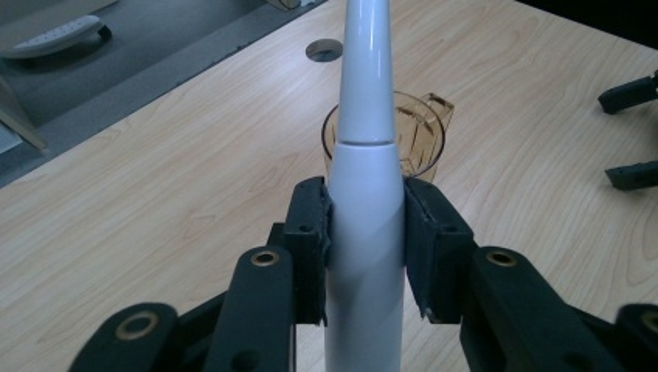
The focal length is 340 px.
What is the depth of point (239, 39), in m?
1.491
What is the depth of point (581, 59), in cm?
38.3
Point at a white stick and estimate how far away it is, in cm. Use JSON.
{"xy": [367, 189], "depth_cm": 9.0}
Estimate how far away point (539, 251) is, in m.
0.263
